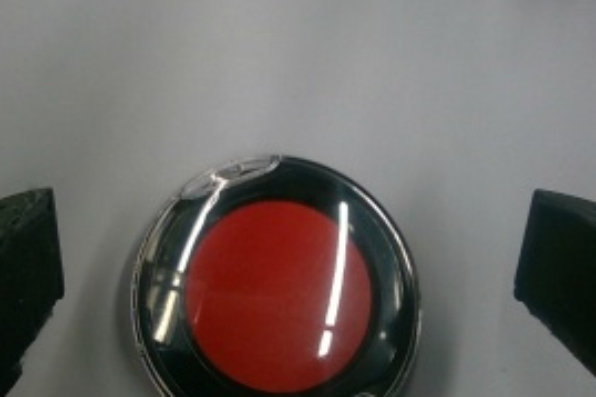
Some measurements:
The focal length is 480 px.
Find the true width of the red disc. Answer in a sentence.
Measured across, the red disc comes to 1.6 inches.
